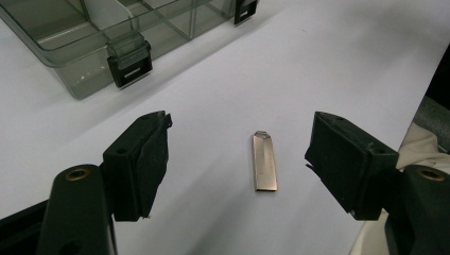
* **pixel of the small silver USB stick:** (264, 162)
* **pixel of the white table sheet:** (297, 64)
